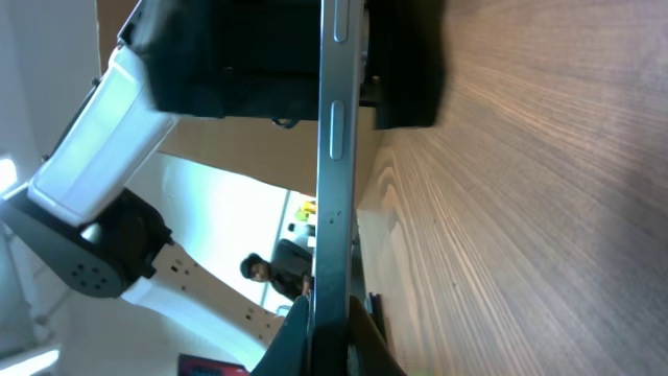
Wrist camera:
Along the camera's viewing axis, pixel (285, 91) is 156 mm out.
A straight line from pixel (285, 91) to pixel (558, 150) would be 218 mm long.
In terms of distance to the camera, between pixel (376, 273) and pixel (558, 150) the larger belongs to pixel (376, 273).
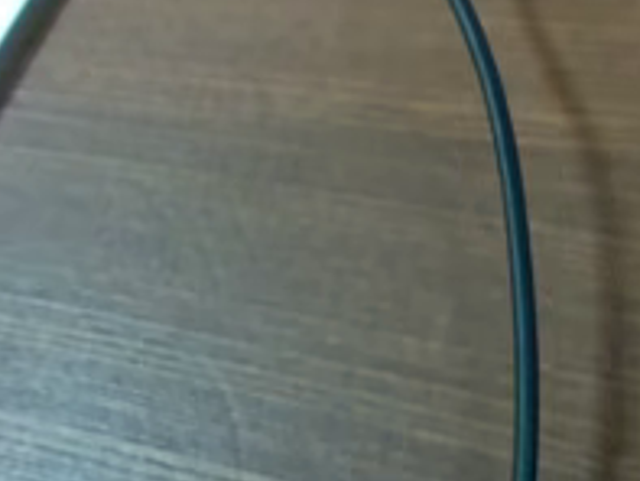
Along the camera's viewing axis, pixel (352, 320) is 204 mm out.
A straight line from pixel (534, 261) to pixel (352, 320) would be 37 mm long.
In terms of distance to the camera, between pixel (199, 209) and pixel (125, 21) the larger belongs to pixel (125, 21).
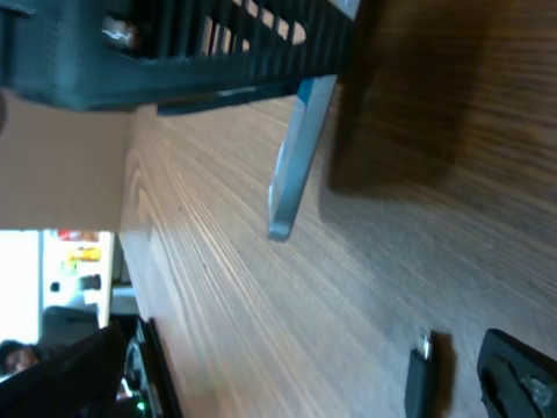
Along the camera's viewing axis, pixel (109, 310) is 2240 mm out.
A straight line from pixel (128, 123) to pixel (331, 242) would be 728 mm long.
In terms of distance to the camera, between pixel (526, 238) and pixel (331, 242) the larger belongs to pixel (331, 242).
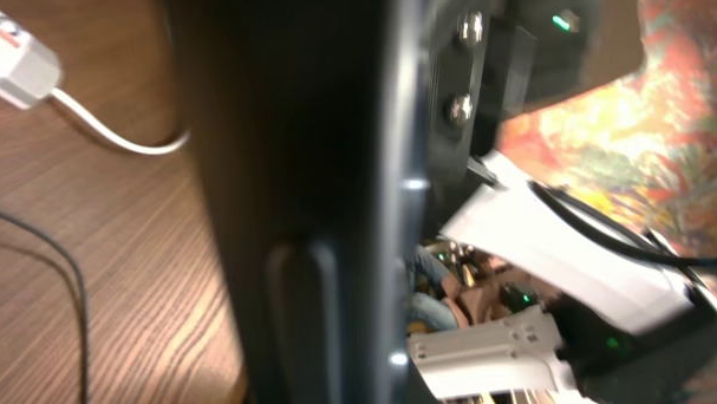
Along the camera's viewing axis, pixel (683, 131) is 2241 mm out.
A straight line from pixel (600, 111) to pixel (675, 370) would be 2383 mm long.
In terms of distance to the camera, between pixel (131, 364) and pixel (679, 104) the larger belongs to pixel (679, 104).
